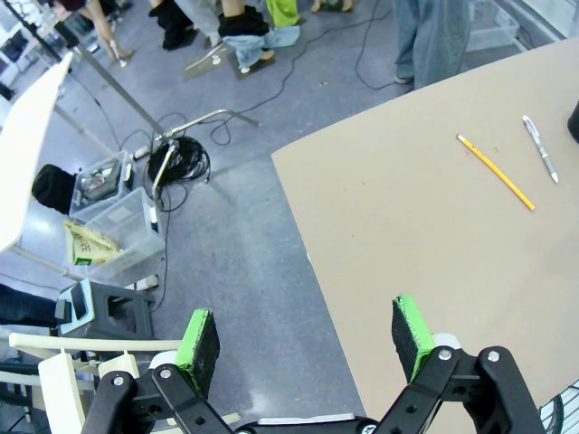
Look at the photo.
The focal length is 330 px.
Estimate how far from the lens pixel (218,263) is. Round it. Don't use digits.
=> one hundred sixty-two centimetres
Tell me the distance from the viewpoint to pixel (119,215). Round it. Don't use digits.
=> one hundred eighty-four centimetres
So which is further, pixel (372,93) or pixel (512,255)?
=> pixel (372,93)
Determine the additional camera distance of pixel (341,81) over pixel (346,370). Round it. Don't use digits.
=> fifty-seven centimetres
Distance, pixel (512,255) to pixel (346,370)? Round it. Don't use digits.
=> one hundred one centimetres
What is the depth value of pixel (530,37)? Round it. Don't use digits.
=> one hundred fifty-six centimetres
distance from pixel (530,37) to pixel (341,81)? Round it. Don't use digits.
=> one hundred forty-six centimetres
